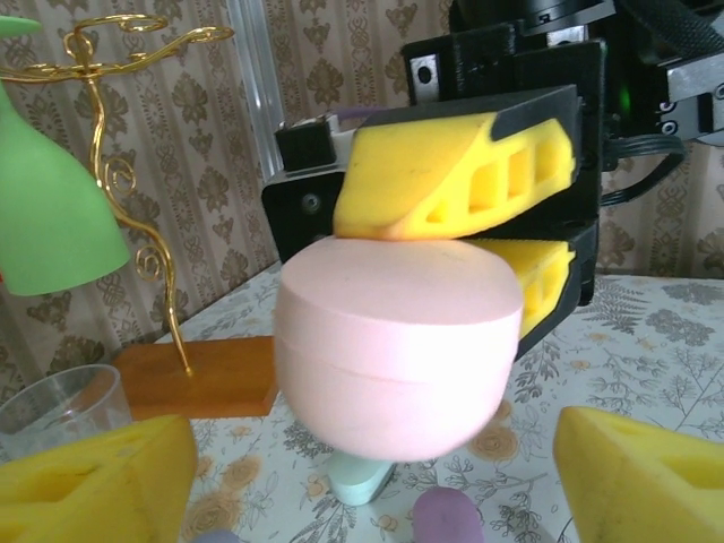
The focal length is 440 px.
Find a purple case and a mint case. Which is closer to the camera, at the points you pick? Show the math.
Purple case: pixel (453, 520), depth: about 26.1 cm
Mint case: pixel (364, 484), depth: about 30.0 cm
Compare the depths: 26.1 < 30.0
Answer: purple case
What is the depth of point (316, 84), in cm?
72.5
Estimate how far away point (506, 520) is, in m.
0.285
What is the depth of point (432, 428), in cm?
6.2
